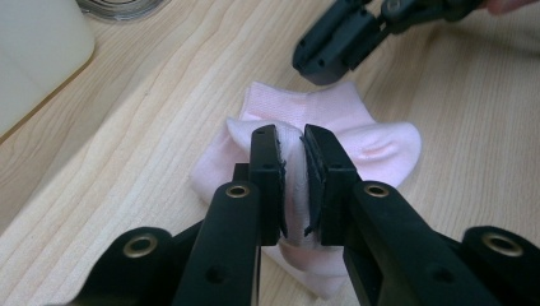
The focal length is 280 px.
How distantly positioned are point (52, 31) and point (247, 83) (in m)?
0.112

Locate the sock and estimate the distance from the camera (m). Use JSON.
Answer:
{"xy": [382, 139], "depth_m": 0.135}

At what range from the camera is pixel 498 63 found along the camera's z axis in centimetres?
19.9

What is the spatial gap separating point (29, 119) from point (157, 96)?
2.91 inches

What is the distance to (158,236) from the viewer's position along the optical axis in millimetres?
62

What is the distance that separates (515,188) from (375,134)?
92mm

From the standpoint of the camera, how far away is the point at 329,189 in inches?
3.21

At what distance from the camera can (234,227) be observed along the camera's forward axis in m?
0.063

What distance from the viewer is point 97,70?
18.2 centimetres

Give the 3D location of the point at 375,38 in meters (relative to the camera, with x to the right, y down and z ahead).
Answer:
(0.048, -0.052, 0.125)

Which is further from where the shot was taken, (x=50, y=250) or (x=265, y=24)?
(x=265, y=24)

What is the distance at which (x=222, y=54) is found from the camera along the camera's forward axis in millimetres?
193

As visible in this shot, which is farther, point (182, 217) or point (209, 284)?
point (182, 217)

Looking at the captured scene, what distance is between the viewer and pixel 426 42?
8.10 inches

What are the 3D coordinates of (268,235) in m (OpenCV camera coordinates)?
(-0.001, 0.025, 0.085)

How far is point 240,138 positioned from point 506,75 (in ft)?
0.660

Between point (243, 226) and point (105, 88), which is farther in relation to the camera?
point (105, 88)

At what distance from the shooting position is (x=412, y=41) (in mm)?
206
